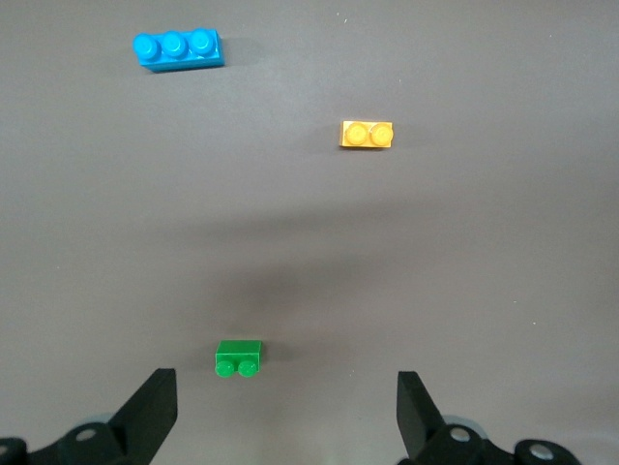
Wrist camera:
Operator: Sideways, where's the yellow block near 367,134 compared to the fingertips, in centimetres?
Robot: 7.7 cm to the right
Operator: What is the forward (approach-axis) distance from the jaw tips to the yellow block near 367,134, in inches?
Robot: 12.3 in
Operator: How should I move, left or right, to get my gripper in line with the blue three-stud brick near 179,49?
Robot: Left
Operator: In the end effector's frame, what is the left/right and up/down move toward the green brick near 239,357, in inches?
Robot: 3.8 in to the left, then 5.8 in down
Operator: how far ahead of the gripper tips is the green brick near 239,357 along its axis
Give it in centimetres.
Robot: 36.8 cm
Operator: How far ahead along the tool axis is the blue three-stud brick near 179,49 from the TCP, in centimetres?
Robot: 27.4 cm
